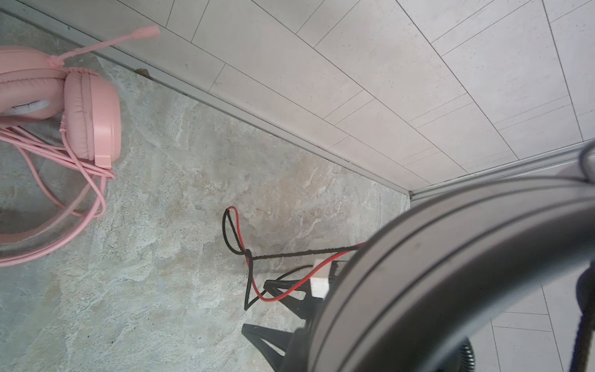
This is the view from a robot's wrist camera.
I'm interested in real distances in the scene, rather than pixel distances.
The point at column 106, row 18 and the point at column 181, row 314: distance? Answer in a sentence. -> The distance is about 0.427 m.
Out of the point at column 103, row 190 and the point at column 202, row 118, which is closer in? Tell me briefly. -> Should be the point at column 103, row 190.
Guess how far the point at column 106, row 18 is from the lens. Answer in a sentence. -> It's about 0.400 m away.
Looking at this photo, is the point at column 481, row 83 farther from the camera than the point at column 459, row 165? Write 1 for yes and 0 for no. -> 0
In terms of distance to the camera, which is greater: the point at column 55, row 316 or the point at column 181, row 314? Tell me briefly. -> The point at column 181, row 314, by depth.
